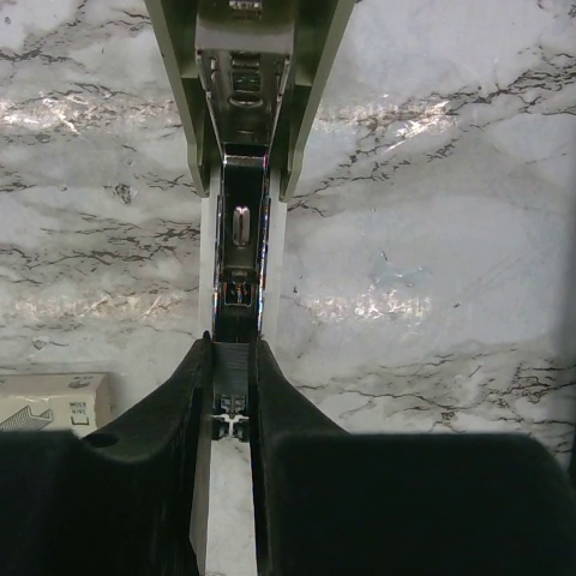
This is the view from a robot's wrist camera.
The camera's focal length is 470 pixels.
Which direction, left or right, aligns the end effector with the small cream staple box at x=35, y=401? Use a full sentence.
With the gripper as reference, the small cream staple box at x=35, y=401 sits to the left.
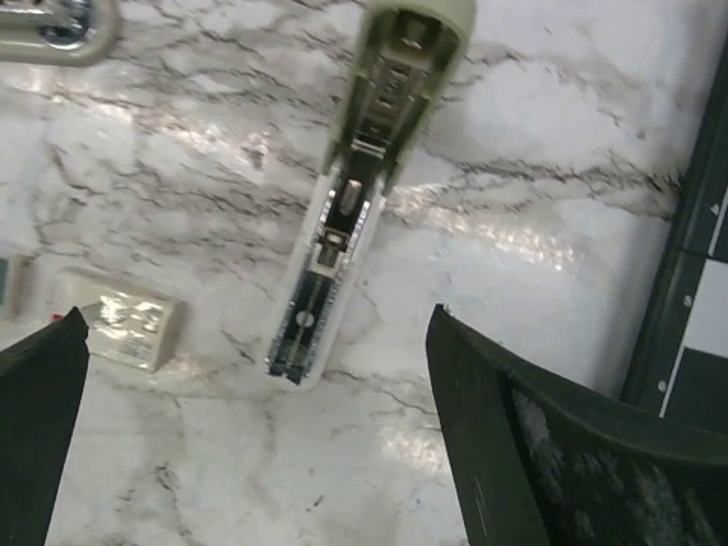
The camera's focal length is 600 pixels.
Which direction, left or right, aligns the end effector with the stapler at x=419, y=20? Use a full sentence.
With the gripper as reference, the stapler at x=419, y=20 sits to the right.
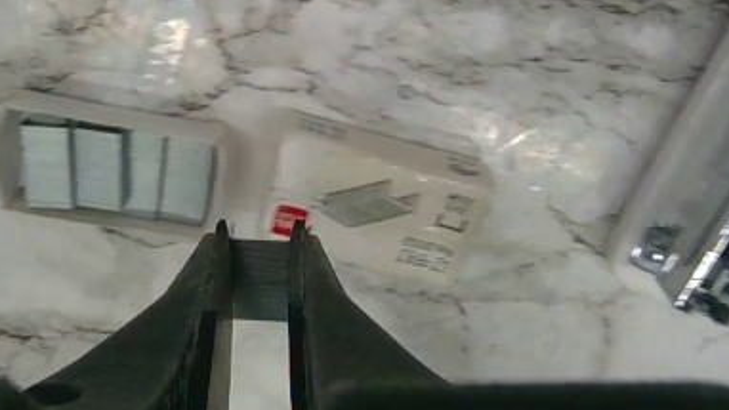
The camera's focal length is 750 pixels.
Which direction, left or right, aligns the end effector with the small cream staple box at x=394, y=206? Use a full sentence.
With the gripper as reference, the small cream staple box sits to the right.
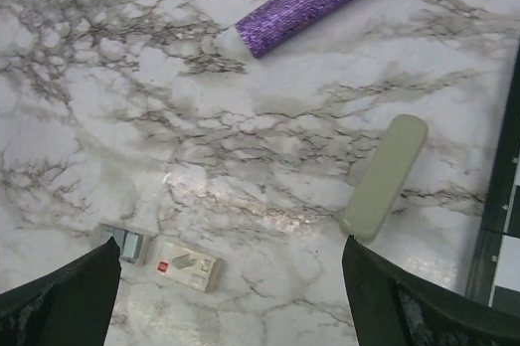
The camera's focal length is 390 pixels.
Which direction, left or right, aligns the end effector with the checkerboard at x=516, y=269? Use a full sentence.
With the gripper as reference, the checkerboard sits to the right.
